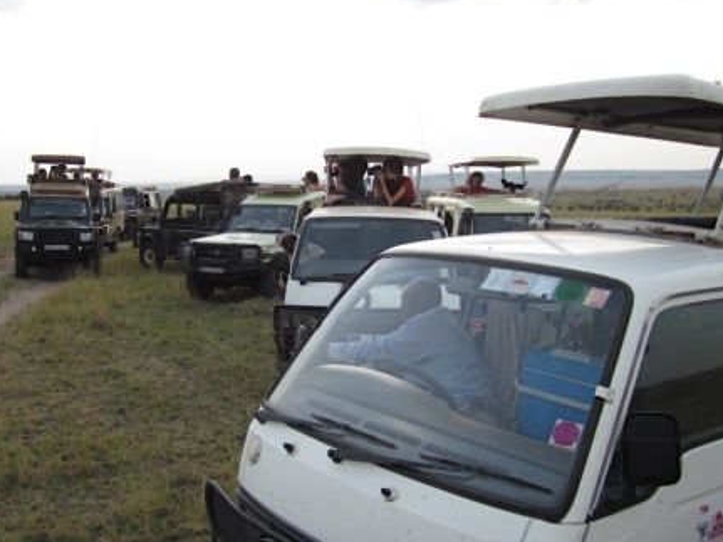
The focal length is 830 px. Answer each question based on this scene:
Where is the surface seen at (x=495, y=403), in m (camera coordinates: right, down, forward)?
(0.46, 0.46, 2.88)

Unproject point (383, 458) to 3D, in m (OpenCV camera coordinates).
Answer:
(0.07, 0.62, 2.71)

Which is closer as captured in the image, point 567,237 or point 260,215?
point 567,237

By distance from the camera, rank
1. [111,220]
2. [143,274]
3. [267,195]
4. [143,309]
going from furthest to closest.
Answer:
[111,220], [143,274], [267,195], [143,309]

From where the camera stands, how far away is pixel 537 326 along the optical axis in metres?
3.02

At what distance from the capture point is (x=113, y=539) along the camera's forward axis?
470 cm

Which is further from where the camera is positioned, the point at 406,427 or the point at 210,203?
the point at 210,203

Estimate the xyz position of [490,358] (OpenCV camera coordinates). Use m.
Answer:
(0.48, 0.32, 3.09)

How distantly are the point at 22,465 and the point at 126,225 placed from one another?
24393 millimetres

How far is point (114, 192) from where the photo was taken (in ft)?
88.2

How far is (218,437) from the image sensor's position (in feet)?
21.9

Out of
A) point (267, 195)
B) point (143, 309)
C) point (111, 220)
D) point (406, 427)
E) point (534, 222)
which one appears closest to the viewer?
point (406, 427)

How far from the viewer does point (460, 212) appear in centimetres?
1271

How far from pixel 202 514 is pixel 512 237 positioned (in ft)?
8.94

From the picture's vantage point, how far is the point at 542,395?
280 centimetres

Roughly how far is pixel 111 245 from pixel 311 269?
59.5 feet

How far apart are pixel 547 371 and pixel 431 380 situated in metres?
0.44

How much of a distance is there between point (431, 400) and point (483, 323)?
15.4 inches

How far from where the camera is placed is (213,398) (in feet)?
26.0

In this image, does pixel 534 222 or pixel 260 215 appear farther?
pixel 260 215

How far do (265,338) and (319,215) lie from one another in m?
2.58

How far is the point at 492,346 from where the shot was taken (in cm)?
311

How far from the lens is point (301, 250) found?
9.01m
